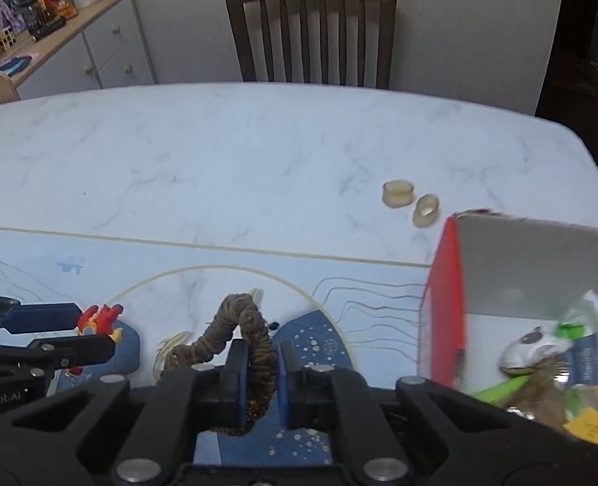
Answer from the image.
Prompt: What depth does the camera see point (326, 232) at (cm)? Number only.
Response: 39.5

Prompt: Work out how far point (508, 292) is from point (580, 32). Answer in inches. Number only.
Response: 120.3

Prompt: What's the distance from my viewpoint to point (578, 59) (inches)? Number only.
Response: 87.2

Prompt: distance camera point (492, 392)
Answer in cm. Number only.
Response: 26.6

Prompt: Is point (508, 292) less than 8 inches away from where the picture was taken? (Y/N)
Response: N.

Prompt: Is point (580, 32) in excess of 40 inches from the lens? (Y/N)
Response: Y.

